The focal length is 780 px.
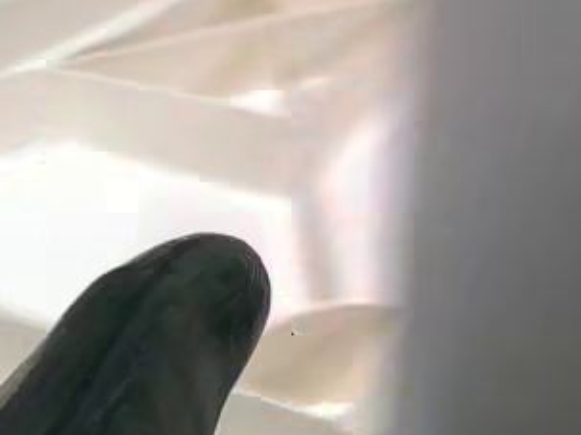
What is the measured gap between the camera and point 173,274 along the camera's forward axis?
0.086 metres

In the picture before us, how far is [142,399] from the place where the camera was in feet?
0.224

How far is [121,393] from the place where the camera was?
0.222 feet

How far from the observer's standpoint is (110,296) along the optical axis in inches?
3.22
